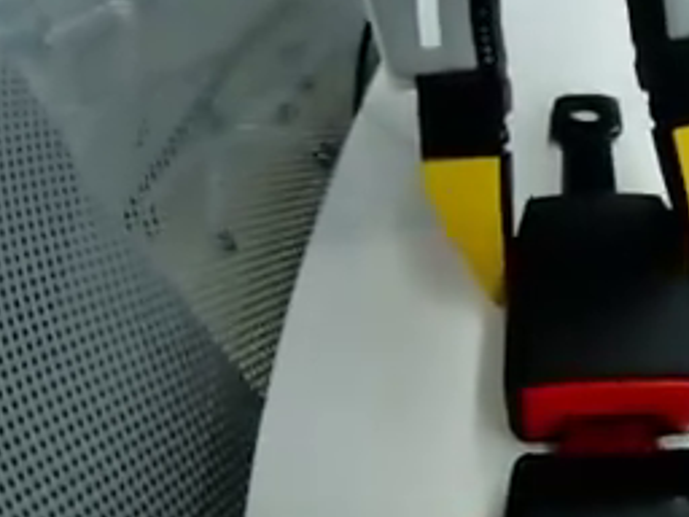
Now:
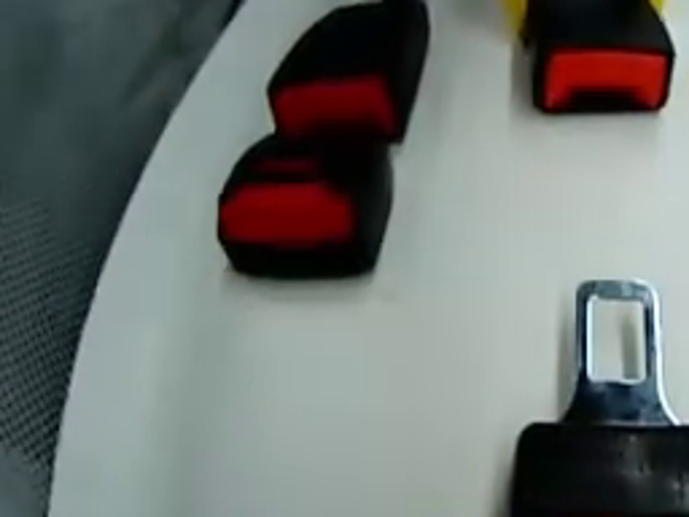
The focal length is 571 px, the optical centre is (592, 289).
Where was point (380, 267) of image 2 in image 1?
out of view
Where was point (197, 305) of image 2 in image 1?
out of view
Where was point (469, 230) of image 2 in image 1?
out of view
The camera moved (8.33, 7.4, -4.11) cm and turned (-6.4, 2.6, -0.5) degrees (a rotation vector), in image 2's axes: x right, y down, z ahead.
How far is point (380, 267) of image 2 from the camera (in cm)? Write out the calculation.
Same point in image 1: out of view, so can't triangulate
Depth by eye ≈ 16.6 cm
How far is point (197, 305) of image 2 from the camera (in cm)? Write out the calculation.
Same point in image 1: out of view, so can't triangulate
Depth by eye ≈ 15.4 cm
